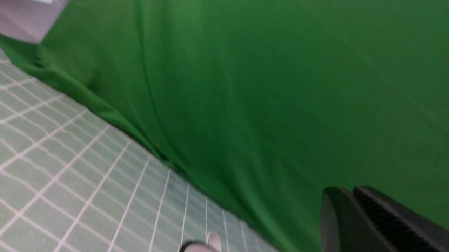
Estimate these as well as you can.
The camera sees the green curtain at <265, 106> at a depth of 65 centimetres.
